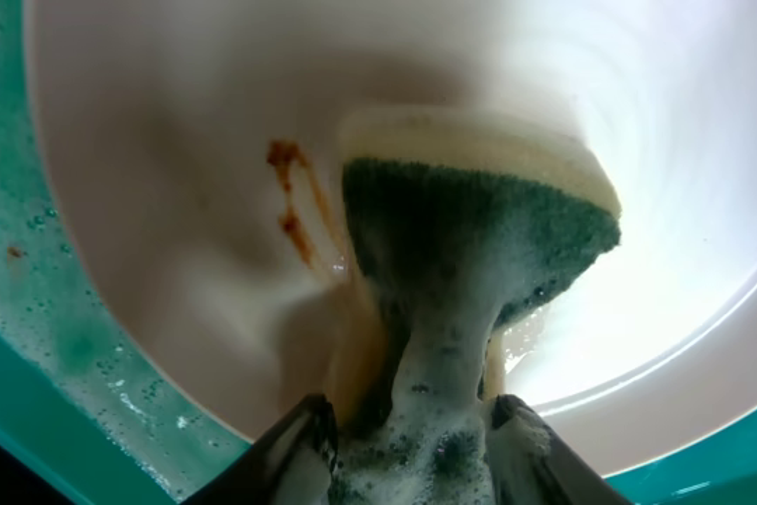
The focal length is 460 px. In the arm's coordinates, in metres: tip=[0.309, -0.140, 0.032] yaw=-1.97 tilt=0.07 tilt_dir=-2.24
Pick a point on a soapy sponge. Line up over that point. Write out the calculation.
Soapy sponge: pixel (481, 223)
Going straight down, the gripper lands at: (409, 414)
Offset right in the picture ≈ 0.013 m
Offset up in the picture ≈ 0.042 m
Picture right, in the arm's axes = (cos(yaw), sin(yaw)) = (cos(-1.97), sin(-1.97)) = (-0.389, -0.921)
Picture up, in the arm's axes = (-sin(yaw), cos(yaw)) = (0.921, -0.389)
Move = offset right * picture right + offset up * picture up = 0.013 * (-0.389, -0.921) + 0.042 * (0.921, -0.389) = (0.034, -0.028) m
Target = tip + move = (0.309, -0.140) + (0.034, -0.028) = (0.343, -0.168) m
Distance to move = sqrt(0.034^2 + (-0.028)^2) = 0.044 m
Lined up to begin with (within 0.02 m)? 0.044 >= 0.02, so no
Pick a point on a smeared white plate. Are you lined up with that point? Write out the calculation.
Smeared white plate: pixel (173, 183)
Going straight down, the gripper lands at: (409, 414)
Offset right in the picture ≈ -0.052 m
Offset up in the picture ≈ 0.041 m
Picture right, in the arm's axes = (cos(yaw), sin(yaw)) = (cos(-1.97), sin(-1.97)) = (-0.389, -0.921)
Picture up, in the arm's axes = (-sin(yaw), cos(yaw)) = (0.921, -0.389)
Move = offset right * picture right + offset up * picture up = -0.052 * (-0.389, -0.921) + 0.041 * (0.921, -0.389) = (0.058, 0.032) m
Target = tip + move = (0.309, -0.140) + (0.058, 0.032) = (0.367, -0.108) m
Distance to move = sqrt(0.058^2 + 0.032^2) = 0.066 m
Lined up (within 0.02 m)? 0.066 >= 0.02, so no
